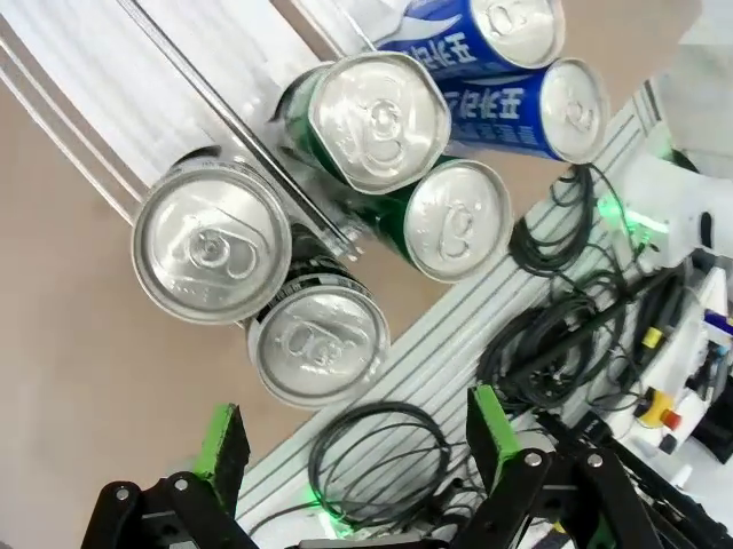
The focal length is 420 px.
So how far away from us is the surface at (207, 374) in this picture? Estimated at 11.8 inches.
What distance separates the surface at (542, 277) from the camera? Its depth is about 22.2 inches.
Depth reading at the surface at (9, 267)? Roughly 8.6 inches from the viewpoint.
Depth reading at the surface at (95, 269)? Its depth is about 9.7 inches.
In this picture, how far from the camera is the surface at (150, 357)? Close to 11.0 inches.
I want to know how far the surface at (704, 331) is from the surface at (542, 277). They're about 20.1 inches apart.
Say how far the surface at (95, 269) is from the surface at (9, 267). About 2.9 inches apart.
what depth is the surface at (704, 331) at The camera is 26.8 inches from the surface at (704, 331).
